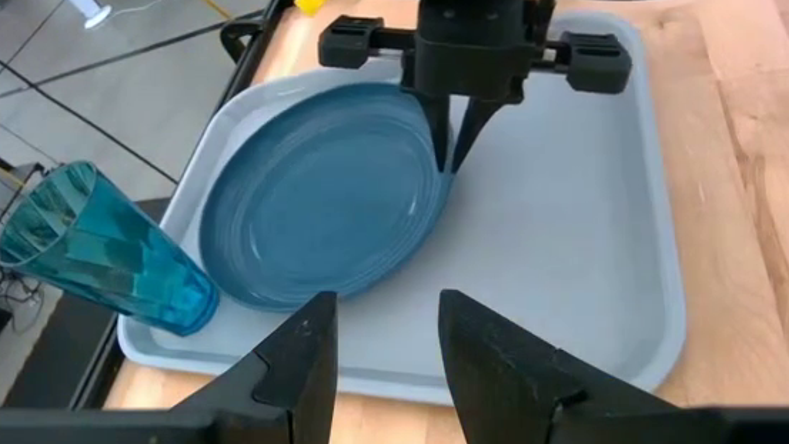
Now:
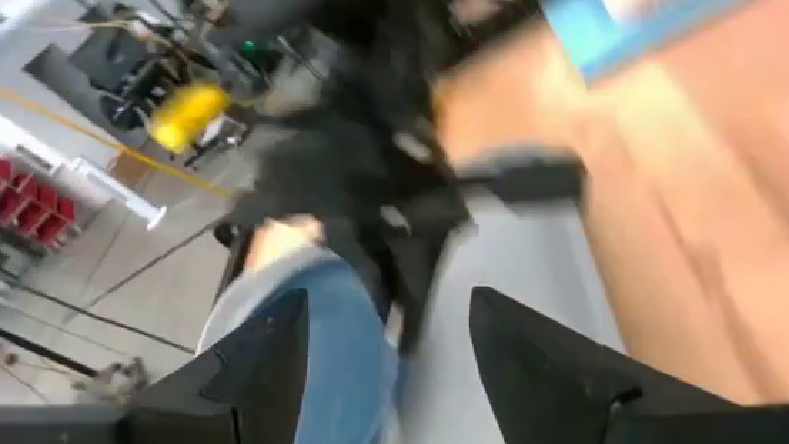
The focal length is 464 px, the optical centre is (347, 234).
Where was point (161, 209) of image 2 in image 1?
[105, 8]
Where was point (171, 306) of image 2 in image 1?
[105, 119]
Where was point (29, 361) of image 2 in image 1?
out of view
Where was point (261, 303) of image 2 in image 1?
[285, 110]
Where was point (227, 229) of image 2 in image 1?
[234, 36]
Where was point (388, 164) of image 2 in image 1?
moved
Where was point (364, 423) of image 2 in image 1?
[390, 234]
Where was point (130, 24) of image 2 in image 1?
out of view
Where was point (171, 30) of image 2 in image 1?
out of view
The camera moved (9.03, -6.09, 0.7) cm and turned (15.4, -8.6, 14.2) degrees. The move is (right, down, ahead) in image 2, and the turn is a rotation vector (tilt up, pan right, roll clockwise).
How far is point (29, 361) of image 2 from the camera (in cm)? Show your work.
In image 1: out of view, so can't triangulate
Depth ≈ 307.8 cm
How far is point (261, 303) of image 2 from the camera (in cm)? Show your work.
In image 1: (285, 110)
Lens distortion: small
Corrected for the turn = (285, 110) rotated by (-15.4, 8.6, -14.2) degrees = (343, 247)
Disparity in x = 343 − 261 = 82 px
Pixels from centre = 343 − 347 = -4 px
Depth = (focal length × move right − pixels from centre × move ahead) ÷ disparity = (464 × 9.03 − (-4) × 0.7) ÷ 82 = (4189.92 − (-2.8)) ÷ 82 = 4192.72 ÷ 82 = 51.1 cm
